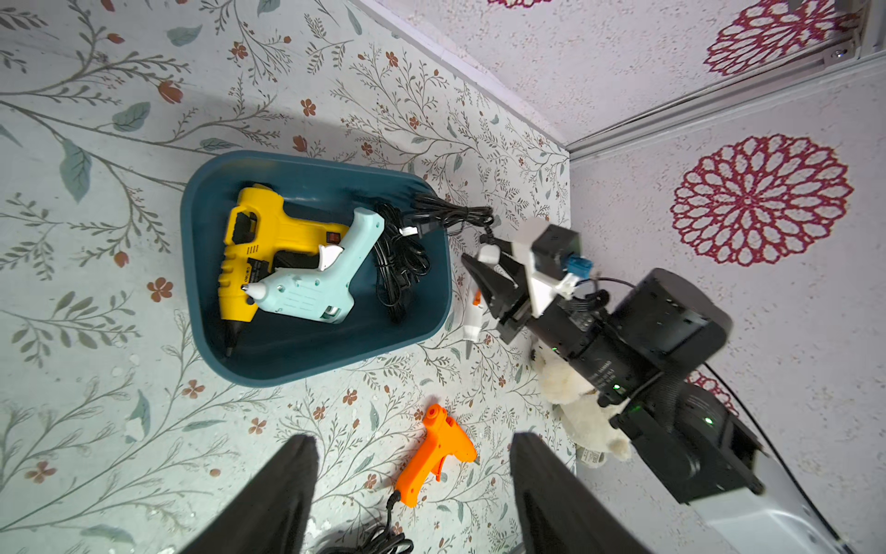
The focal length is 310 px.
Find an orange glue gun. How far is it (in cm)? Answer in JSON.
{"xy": [447, 441], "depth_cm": 39.4}
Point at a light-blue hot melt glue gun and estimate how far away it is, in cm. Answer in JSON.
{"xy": [302, 293], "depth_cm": 25.1}
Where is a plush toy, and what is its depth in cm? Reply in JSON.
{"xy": [567, 391], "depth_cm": 48.4}
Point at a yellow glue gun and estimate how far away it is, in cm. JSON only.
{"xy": [263, 231], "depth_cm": 25.2}
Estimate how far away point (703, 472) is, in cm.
24.6
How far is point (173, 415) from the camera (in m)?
0.242
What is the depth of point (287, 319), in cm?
29.6
